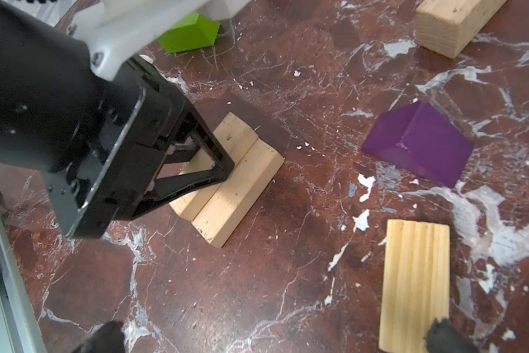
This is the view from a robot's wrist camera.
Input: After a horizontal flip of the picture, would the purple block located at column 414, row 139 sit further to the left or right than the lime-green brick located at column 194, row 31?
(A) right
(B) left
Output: B
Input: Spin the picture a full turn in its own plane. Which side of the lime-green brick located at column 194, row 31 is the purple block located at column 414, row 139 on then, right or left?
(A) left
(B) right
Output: B
